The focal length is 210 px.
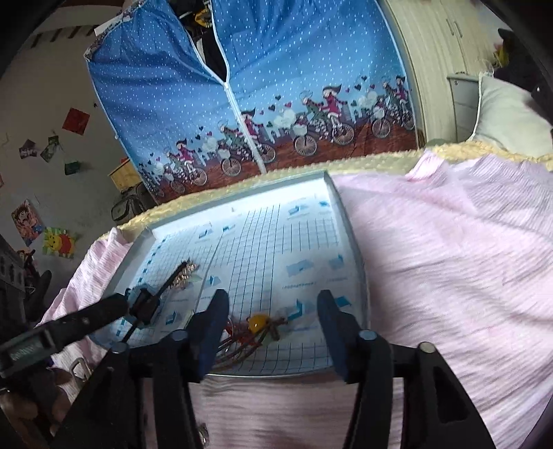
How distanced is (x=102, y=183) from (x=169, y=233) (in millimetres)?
2272

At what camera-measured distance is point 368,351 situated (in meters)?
0.070

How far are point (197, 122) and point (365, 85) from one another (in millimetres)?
754

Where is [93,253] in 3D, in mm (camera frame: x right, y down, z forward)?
(-421, 30, 366)

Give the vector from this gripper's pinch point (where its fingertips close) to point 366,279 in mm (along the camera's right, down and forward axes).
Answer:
(62, -10, 4)

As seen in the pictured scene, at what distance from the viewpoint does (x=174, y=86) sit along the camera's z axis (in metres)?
0.718

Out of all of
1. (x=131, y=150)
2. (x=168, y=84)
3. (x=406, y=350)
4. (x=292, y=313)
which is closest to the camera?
(x=406, y=350)

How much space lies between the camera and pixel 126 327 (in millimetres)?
226

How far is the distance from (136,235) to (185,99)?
0.728 meters

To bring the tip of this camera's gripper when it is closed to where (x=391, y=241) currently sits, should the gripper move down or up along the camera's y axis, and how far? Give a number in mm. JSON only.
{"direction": "up", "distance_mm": 36}

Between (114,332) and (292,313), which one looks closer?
(292,313)

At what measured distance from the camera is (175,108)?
78.7 cm

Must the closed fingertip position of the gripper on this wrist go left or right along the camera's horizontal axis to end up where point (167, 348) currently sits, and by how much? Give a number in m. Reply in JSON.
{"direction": "left", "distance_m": 0.041}

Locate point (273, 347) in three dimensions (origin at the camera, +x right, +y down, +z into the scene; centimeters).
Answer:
(0.1, 8.4, 15.4)

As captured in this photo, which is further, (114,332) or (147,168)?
(147,168)

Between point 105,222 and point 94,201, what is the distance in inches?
10.82

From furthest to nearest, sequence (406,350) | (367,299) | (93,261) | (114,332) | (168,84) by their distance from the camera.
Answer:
1. (168,84)
2. (93,261)
3. (114,332)
4. (367,299)
5. (406,350)

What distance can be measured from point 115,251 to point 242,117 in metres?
0.732

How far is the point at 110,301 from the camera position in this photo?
0.117 m

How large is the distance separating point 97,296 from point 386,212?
47.3cm

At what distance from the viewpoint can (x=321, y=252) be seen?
21.2 cm

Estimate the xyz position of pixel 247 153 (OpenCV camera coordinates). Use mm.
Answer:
(-118, -396, 909)

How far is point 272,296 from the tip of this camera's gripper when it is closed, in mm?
64

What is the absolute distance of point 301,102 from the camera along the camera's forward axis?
71.5 cm

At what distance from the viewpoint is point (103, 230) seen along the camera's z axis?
1738 millimetres

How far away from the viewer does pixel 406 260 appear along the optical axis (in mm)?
160

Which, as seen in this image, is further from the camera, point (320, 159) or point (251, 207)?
point (320, 159)
